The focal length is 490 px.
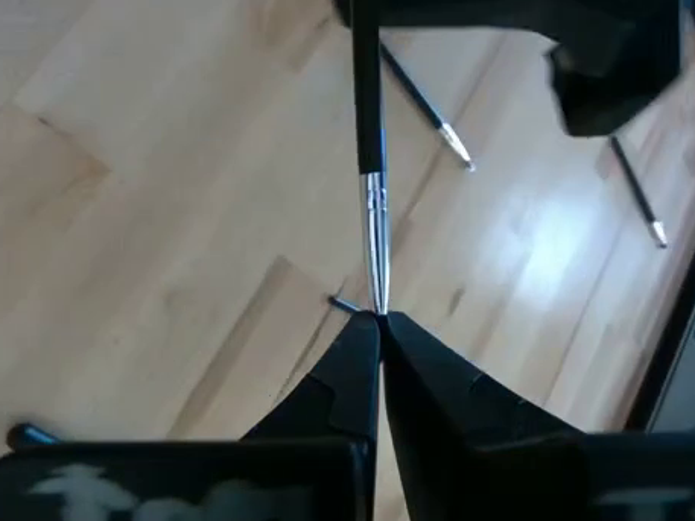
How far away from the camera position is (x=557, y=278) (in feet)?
1.291

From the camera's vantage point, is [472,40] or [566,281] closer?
[472,40]

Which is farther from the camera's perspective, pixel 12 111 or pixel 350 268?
pixel 350 268

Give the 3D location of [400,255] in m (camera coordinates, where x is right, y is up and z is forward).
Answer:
(0.032, 0.003, 0.302)

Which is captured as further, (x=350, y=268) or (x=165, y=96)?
(x=350, y=268)

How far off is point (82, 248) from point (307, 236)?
0.355 ft

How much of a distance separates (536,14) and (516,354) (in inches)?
11.28

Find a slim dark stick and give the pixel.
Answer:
(370, 151)

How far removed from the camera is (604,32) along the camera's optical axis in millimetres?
139

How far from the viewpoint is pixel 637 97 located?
163 millimetres

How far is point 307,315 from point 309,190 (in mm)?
67

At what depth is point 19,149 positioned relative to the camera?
190 millimetres

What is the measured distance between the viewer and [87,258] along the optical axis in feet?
0.682

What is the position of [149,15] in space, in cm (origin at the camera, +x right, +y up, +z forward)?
(-8.5, 10.5, 20.9)

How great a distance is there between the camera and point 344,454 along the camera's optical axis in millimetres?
35

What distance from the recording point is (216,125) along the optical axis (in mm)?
231

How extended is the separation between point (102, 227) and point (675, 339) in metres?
0.525

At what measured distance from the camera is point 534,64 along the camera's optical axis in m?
0.348
